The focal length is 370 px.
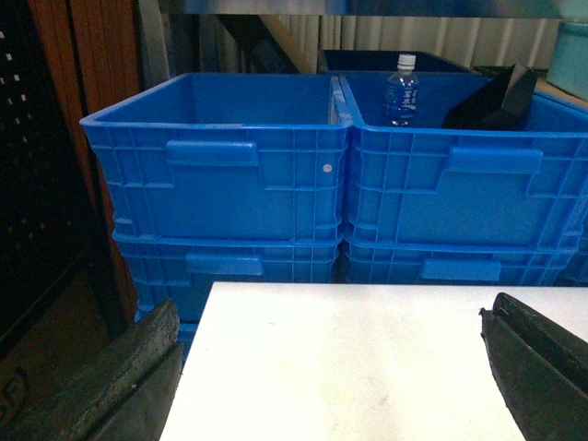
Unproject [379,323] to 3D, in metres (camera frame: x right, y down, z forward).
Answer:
(0.101, 0.122, 0.436)

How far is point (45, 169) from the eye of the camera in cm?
78.9

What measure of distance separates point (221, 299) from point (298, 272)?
0.356 ft

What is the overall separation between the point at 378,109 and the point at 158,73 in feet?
1.453

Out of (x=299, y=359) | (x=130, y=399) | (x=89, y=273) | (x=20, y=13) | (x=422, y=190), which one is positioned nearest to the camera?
(x=130, y=399)

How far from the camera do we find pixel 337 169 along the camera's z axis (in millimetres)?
441

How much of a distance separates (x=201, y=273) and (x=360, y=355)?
0.246m

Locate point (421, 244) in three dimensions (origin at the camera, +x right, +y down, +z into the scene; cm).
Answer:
(16.8, 3.1, 48.5)

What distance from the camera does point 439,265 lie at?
485 millimetres

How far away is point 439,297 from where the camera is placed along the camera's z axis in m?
0.473

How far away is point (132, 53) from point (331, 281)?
2.036 ft

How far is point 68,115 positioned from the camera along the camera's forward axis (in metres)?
0.809

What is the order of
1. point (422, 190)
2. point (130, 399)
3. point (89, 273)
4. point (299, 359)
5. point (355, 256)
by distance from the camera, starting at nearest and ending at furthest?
point (130, 399) < point (299, 359) < point (422, 190) < point (355, 256) < point (89, 273)

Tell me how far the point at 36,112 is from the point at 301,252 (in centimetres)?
64.3

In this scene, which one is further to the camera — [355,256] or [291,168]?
[355,256]

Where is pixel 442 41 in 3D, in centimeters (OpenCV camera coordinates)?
(67.8, -82.1, 169.2)

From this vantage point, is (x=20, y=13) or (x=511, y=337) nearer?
(x=511, y=337)

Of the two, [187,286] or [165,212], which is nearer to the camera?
[165,212]

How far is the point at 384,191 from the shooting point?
448 mm

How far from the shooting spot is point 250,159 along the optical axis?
1.372ft

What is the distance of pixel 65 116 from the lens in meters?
0.807

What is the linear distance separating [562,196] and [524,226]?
53mm

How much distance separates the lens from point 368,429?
1.057 feet
